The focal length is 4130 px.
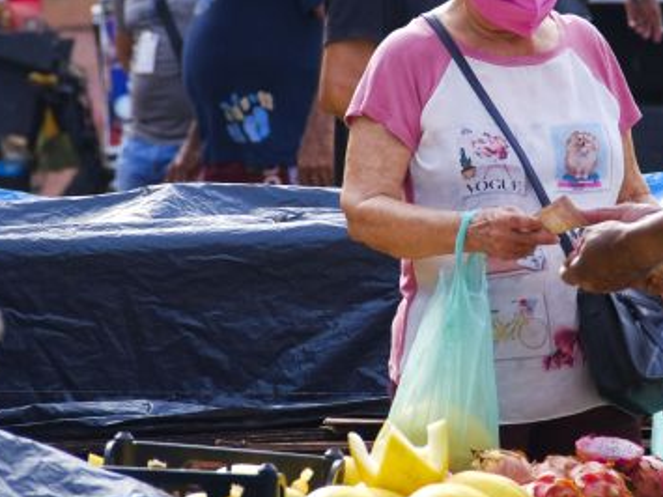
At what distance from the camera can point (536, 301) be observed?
7.45 metres

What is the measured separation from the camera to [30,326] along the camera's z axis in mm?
10096

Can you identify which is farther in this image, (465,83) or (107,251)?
(107,251)

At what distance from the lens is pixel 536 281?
7.46m

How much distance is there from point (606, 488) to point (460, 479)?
44cm

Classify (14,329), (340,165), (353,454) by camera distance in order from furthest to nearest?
1. (340,165)
2. (14,329)
3. (353,454)

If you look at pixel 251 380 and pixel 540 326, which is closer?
pixel 540 326

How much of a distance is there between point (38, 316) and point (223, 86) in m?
3.27

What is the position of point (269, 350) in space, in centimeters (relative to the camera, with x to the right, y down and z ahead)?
(-15, 25, 1015)

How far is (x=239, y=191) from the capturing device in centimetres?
1149

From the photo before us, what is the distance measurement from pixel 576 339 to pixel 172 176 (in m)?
7.30

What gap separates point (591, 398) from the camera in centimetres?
753

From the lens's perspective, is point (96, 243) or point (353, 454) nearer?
point (353, 454)

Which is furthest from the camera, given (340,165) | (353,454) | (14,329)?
(340,165)

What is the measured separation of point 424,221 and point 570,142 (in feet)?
1.39

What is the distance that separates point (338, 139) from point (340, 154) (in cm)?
25

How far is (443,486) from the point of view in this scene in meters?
6.01

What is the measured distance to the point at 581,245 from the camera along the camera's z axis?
6.14 m

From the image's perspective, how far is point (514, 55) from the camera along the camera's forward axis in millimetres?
7525

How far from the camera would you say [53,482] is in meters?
5.56

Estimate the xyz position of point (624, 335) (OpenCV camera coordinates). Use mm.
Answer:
(516, 153, 7261)

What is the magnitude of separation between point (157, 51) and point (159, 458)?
8686mm

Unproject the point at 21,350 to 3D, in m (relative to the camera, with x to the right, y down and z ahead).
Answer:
(-0.76, 0.25, 10.10)
